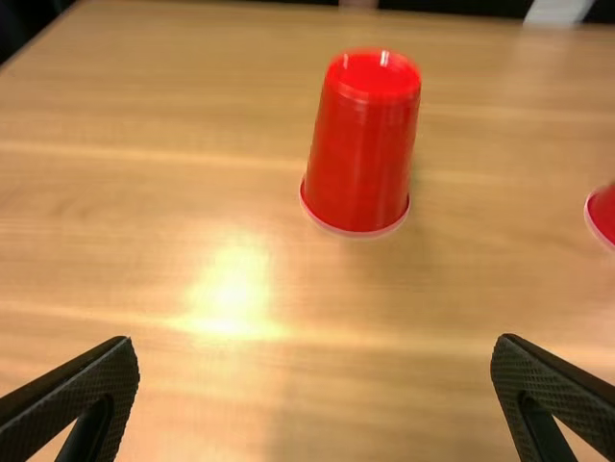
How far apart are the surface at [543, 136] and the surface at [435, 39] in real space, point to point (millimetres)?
About 220 millimetres
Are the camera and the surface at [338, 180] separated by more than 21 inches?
No
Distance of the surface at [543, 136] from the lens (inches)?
About 15.3 inches
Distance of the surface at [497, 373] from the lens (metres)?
About 0.080 metres
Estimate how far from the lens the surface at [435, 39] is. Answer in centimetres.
About 51.7 centimetres
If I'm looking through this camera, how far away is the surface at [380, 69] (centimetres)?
About 24.6 centimetres
